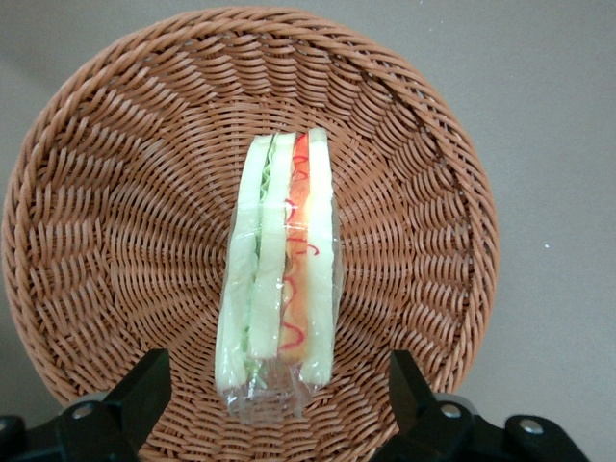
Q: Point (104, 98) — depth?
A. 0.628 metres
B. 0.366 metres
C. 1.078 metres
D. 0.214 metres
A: D. 0.214 metres
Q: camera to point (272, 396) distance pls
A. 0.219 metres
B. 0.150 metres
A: B. 0.150 metres
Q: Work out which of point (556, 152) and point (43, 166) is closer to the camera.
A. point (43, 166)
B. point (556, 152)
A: A. point (43, 166)
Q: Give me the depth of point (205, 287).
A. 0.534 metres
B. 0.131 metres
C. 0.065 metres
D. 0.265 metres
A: D. 0.265 metres
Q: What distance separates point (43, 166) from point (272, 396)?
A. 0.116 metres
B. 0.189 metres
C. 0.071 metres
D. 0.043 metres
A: B. 0.189 metres
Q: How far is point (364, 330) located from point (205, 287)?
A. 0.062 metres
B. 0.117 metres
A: B. 0.117 metres
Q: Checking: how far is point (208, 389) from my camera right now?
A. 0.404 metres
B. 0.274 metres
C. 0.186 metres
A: B. 0.274 metres
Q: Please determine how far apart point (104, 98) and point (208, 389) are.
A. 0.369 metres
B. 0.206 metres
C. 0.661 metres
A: B. 0.206 metres
